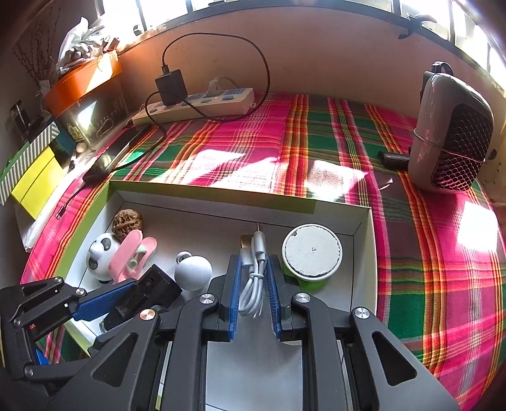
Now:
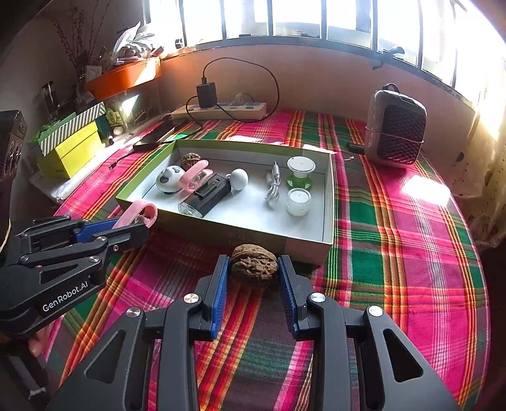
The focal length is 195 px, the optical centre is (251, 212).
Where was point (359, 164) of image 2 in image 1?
[402, 196]
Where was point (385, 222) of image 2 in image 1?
[434, 324]
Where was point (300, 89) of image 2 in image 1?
[300, 66]
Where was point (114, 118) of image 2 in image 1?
[76, 133]
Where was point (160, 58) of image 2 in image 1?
[118, 52]
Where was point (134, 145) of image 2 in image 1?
[84, 177]
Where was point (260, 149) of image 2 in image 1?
[234, 197]
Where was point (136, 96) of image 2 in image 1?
[93, 104]
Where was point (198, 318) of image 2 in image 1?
on the gripper
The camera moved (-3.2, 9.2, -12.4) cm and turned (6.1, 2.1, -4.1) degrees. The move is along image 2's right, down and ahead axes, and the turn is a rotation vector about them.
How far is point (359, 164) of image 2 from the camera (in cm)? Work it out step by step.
Match in image 1: (402, 196)
Lens distortion: too large to triangulate
Depth by eye ≈ 28.5 cm
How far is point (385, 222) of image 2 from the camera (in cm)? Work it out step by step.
Match in image 1: (434, 324)
Lens distortion: too large to triangulate
Depth by eye ≈ 19.8 cm
